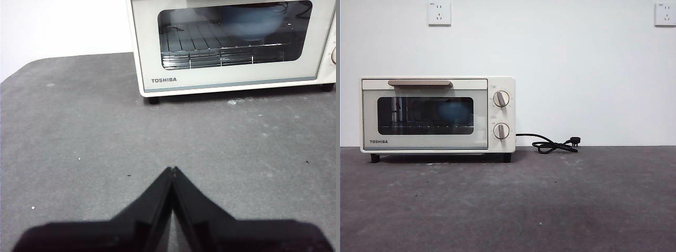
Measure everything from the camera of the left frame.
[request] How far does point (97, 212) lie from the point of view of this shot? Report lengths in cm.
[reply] 24.9 cm
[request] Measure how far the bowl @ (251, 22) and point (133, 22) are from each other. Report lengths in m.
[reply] 0.173 m
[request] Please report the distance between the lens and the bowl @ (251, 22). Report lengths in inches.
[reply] 13.9 in
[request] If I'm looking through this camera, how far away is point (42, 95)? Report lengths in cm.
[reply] 49.2 cm
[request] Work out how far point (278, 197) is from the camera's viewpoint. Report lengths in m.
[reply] 0.253 m
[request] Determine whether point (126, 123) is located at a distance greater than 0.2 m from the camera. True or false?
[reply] true
